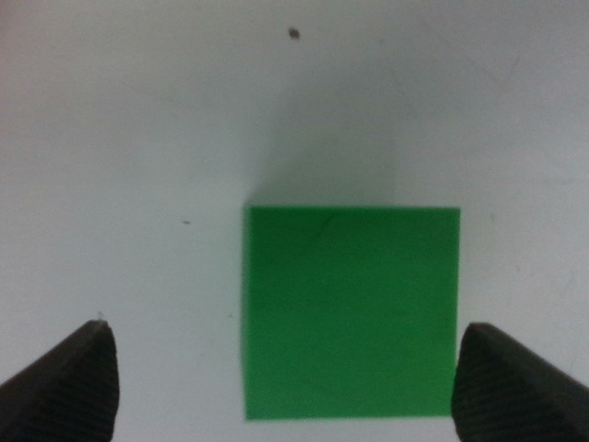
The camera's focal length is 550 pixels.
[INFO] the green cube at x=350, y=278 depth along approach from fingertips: 32 millimetres
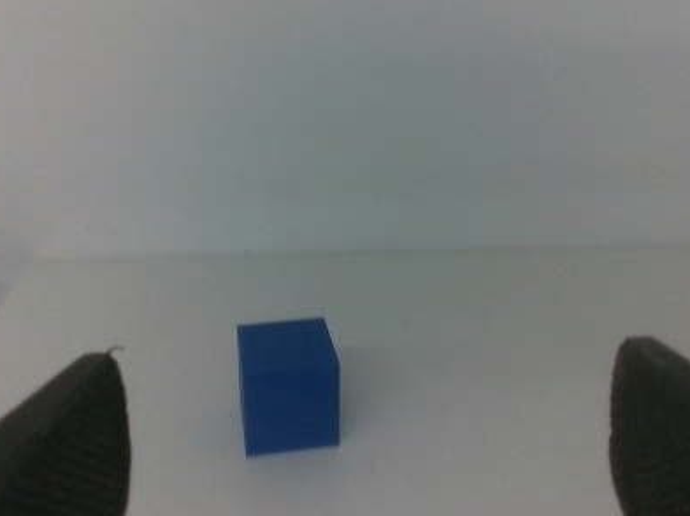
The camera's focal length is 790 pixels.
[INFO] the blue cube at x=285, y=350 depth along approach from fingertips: 265 millimetres
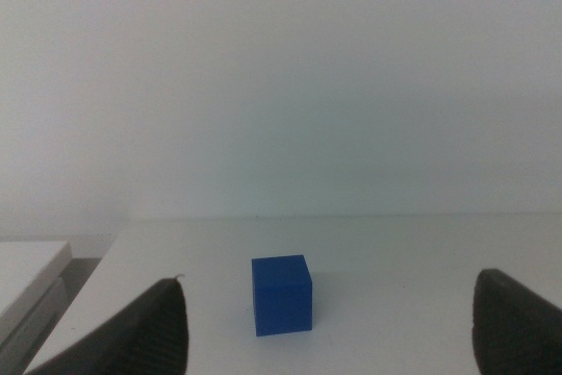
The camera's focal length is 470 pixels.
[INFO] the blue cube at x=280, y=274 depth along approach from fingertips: 265 millimetres
